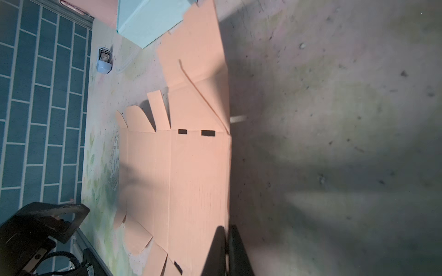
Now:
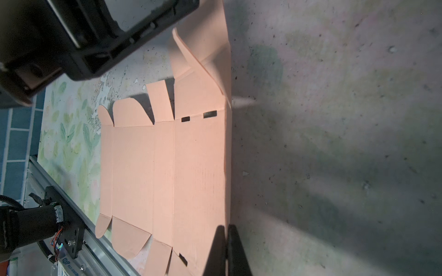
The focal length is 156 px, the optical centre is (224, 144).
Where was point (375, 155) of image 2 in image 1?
[319, 145]
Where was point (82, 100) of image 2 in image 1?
[104, 165]
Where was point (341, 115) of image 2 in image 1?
[279, 117]
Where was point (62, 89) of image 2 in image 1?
[93, 161]
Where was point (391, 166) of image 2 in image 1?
[337, 152]
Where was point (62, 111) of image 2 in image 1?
[93, 179]
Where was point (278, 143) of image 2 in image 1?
[238, 159]
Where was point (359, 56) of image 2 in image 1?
[278, 62]
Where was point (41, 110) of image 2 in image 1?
[82, 182]
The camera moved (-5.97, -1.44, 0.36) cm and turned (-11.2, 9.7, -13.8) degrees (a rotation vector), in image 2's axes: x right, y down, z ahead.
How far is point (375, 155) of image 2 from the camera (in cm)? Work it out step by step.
In image 1: (319, 145)
Lens distortion: small
Without the rotation = (319, 145) rotated by (11.2, -9.7, 13.8) degrees = (287, 134)
Parallax in x = 287 − 375 = -88 px
Pixels from centre = 287 − 224 = 63 px
Depth = (focal length × move right − pixels from centre × move ahead) / parallax = (156 × (-5.97) − 63 × 0.36) / (-88) = (-931.32 − 22.68) / (-88) = -954 / (-88) = 10.8 cm
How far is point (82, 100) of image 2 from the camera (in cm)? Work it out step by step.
In image 1: (104, 165)
Lens distortion: small
Without the rotation = (104, 165) rotated by (11.2, -9.7, 13.8) degrees = (55, 97)
Parallax in x = 55 − 82 = -27 px
Pixels from centre = 55 − 224 = -169 px
Depth = (focal length × move right − pixels from centre × move ahead) / parallax = (156 × (-5.97) − (-169) × 0.36) / (-27) = (-931.32 − (-60.84)) / (-27) = -870.48 / (-27) = 32.2 cm
